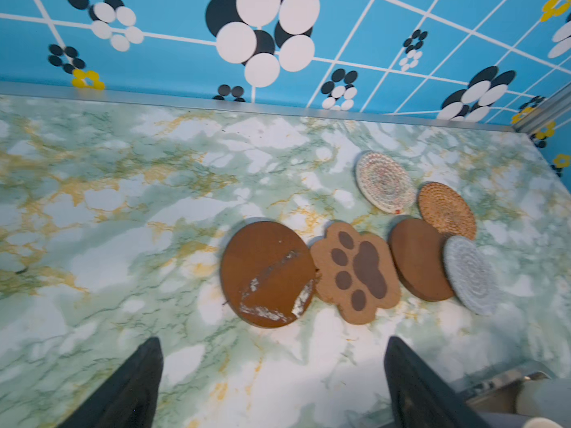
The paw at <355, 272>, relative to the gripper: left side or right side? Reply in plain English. Aligning the TCP with the paw at <355, 272> requires a shift to the right.
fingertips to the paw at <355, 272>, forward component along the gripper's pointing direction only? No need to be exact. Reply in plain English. The paw at <355, 272> lies ahead of the gripper tips, along the gripper axis, by 20 cm.
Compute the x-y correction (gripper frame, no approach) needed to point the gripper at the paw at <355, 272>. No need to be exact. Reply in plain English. Aligning the claw with the paw at <355, 272> in the gripper's own frame takes 11 cm to the right and 15 cm down.
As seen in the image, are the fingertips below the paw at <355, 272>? Yes.
